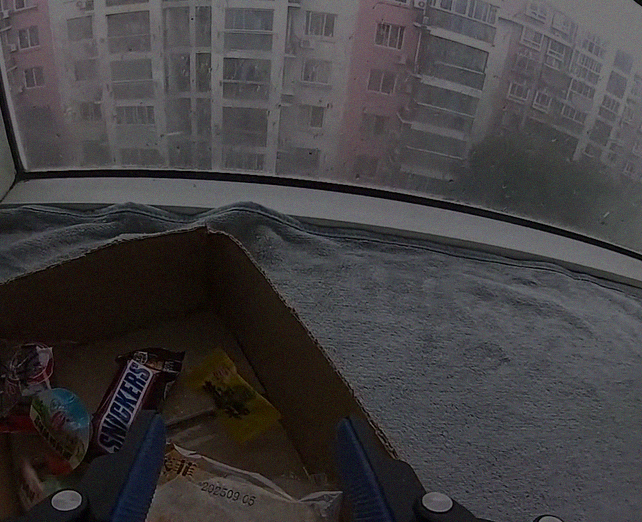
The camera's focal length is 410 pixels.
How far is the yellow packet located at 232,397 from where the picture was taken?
~8.4 in

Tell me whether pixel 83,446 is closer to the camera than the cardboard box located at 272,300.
yes

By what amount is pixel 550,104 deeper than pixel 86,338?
~4.0 in

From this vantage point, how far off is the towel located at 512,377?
~10.4 in

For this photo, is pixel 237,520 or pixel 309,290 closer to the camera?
pixel 237,520

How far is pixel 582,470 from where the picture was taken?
~8.3 in

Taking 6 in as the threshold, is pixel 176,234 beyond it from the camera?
yes

